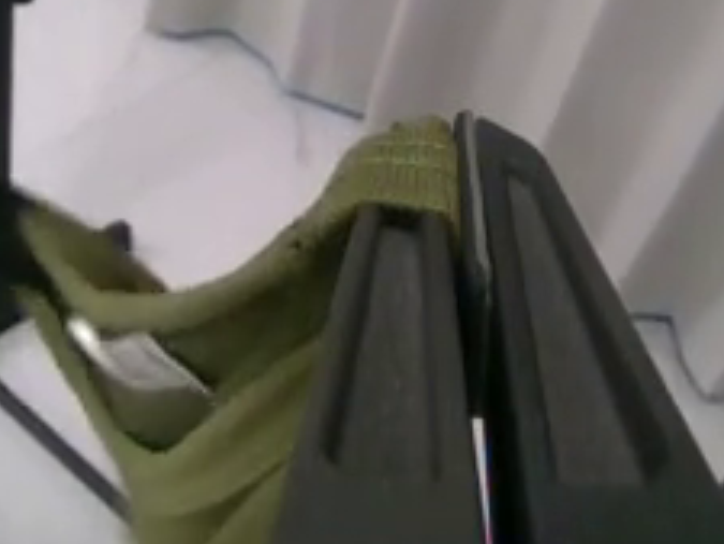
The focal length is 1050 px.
Query: Camera distance of the spot at pixel [284, 191]?
Result: 149 centimeters.
Query: What depth does the camera see the spot at pixel [584, 168] at?
Result: 139 centimeters.
Query: How far back from the lens is the spot at pixel [490, 101]?
Result: 144 centimeters.
Query: How far does the camera sit from the spot at pixel [580, 156]?
Result: 139 centimeters.
Query: Who's closer to the camera, the spot at pixel [130, 82] or the spot at pixel [712, 85]?
Result: The spot at pixel [712, 85].
Query: What's the distance from my viewpoint to the spot at pixel [423, 37]?
Result: 139 centimeters.
